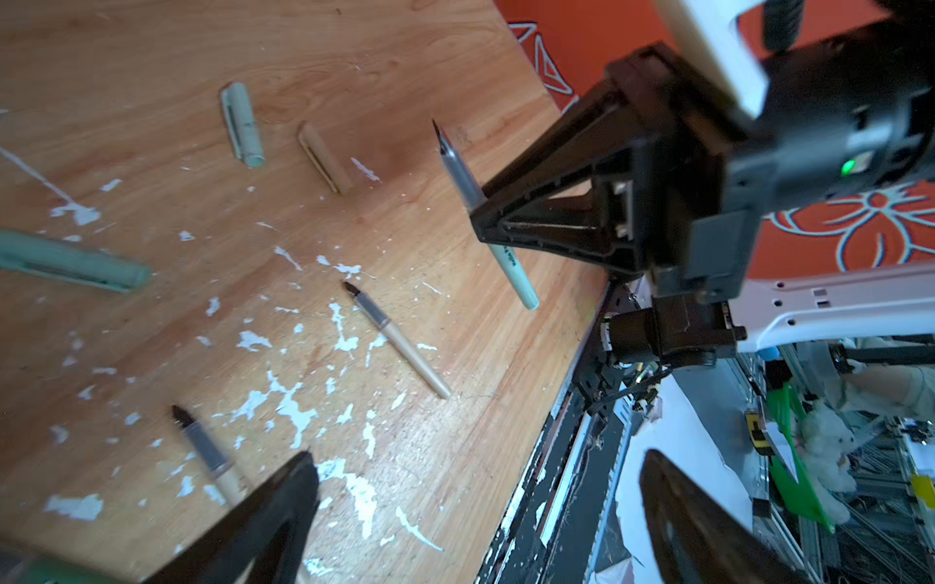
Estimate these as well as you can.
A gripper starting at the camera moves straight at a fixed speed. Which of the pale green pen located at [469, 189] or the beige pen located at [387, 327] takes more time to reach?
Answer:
the beige pen
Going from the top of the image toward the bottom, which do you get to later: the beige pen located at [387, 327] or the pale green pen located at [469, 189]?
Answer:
the beige pen
